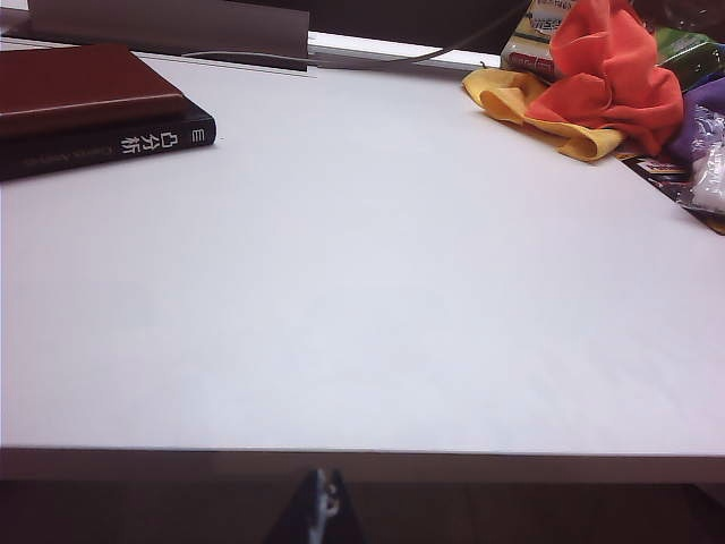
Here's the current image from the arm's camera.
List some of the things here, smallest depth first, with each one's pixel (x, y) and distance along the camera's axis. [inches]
- black book: [59, 151]; 15.2 in
- dark red book: [43, 91]; 15.7 in
- purple cloth: [709, 95]; 22.1 in
- orange cloth: [606, 59]; 23.0 in
- green snack bag: [693, 58]; 23.6 in
- yellow cloth: [504, 95]; 24.9 in
- black cable: [495, 23]; 30.0 in

